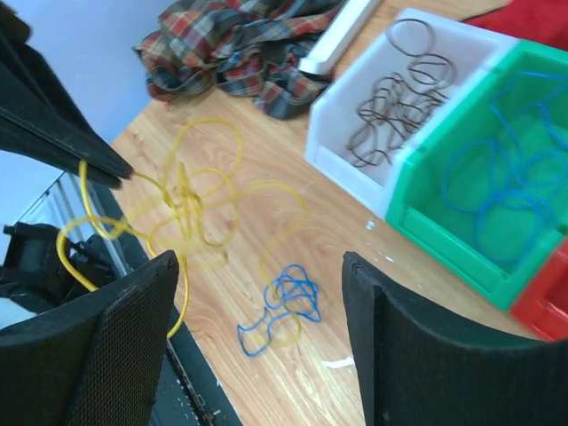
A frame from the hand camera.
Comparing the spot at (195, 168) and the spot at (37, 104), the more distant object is the spot at (195, 168).
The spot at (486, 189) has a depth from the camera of 14 inches.
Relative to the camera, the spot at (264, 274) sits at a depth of 17 inches.
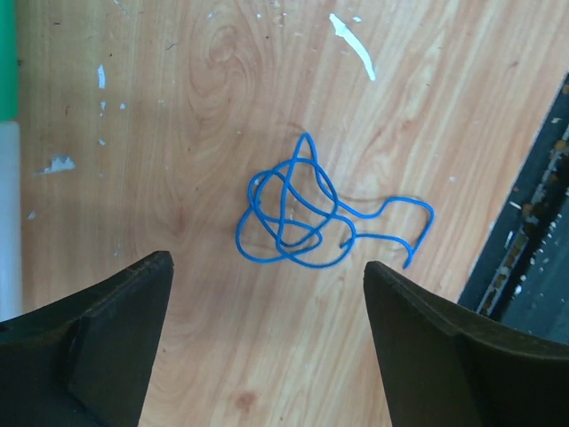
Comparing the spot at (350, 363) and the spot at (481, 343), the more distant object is the spot at (350, 363).
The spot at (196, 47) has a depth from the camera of 6 inches.
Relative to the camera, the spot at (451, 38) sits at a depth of 7 inches.
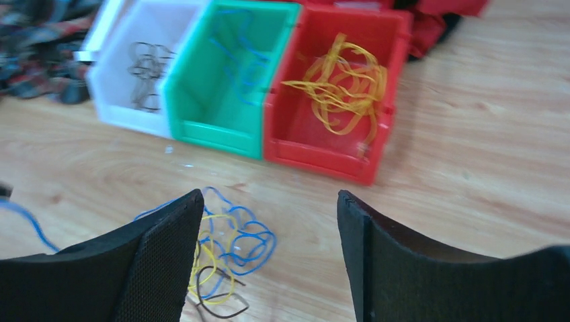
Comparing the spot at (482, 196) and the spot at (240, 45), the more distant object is the spot at (240, 45).
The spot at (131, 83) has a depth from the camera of 16 inches.
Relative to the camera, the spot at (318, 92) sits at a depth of 14 inches.
